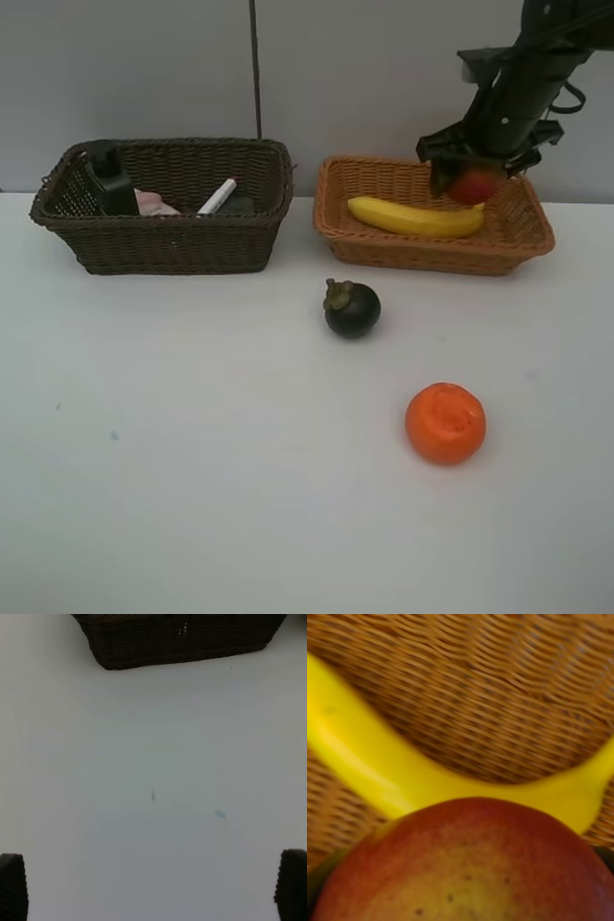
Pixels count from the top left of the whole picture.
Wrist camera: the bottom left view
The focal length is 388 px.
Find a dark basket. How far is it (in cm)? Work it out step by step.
Location: (182, 639)
Endpoints: (88, 642), (268, 642)
Apparent span = 268 − 88 = 180 px
Actual span ≈ 24.7 cm
Depth = focal length × actual span / apparent span = 388 × 24.7 / 180 = 53.2 cm
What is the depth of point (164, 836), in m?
0.387
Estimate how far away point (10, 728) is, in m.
0.470
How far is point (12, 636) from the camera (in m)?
0.575
